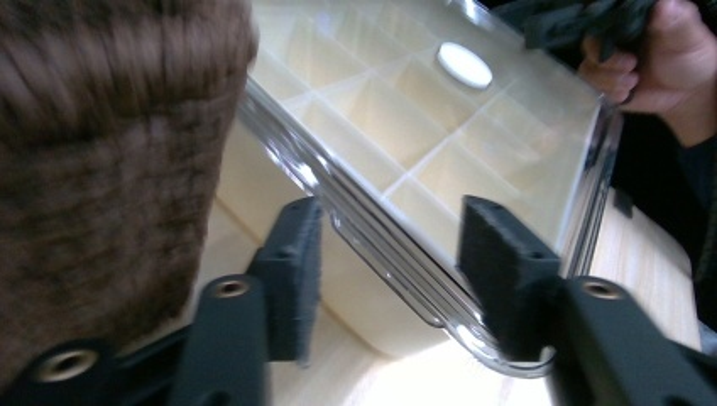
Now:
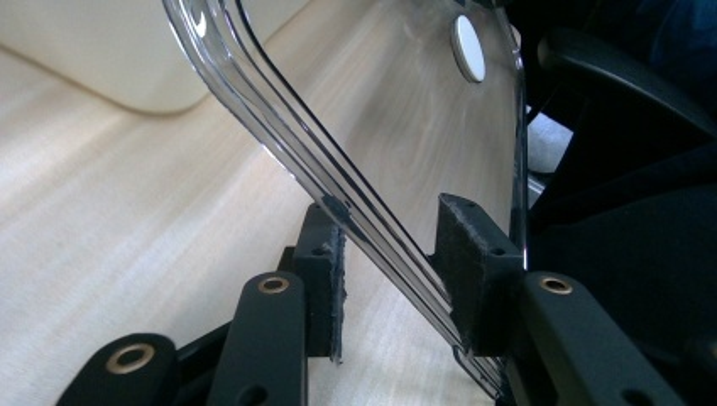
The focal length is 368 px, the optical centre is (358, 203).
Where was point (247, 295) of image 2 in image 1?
on the gripper
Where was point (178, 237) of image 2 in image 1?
out of view
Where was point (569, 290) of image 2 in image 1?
on the gripper
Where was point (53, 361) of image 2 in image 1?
out of view
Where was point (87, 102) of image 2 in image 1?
[338, 340]
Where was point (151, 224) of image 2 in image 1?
out of view
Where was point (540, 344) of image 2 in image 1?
on the gripper
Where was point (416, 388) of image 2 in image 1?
out of view
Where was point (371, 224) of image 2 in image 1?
moved
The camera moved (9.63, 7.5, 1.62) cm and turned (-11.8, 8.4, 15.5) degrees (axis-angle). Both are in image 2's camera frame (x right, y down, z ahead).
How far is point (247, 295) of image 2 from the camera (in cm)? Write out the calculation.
In image 1: it moves with the camera, so can't triangulate
Depth by eye ≈ 6.8 cm
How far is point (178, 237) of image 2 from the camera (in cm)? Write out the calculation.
In image 1: out of view, so can't triangulate
Depth by eye ≈ 14.0 cm
